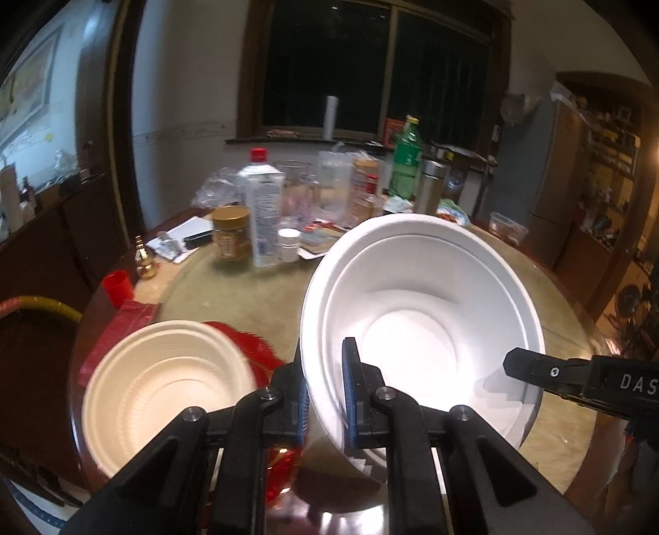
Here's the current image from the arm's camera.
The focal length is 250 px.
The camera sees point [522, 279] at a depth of 54.2 cm.
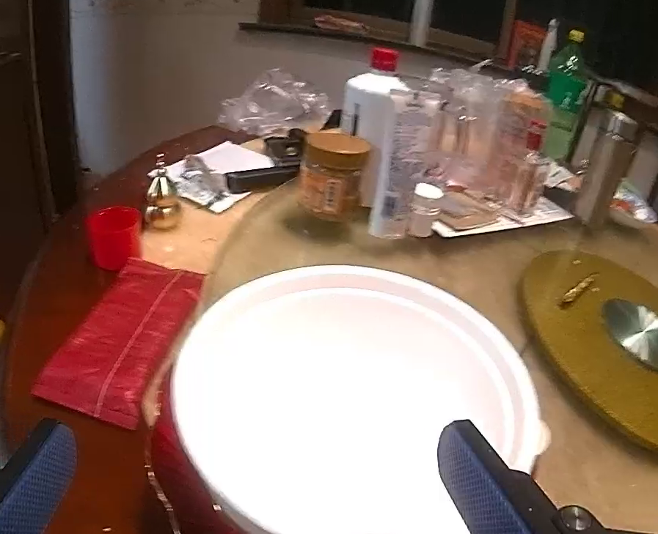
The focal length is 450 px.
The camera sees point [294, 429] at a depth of 17.0 cm.
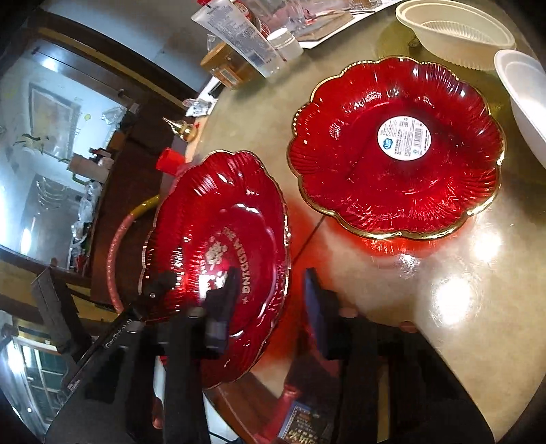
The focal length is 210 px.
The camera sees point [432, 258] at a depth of 11.9 cm.
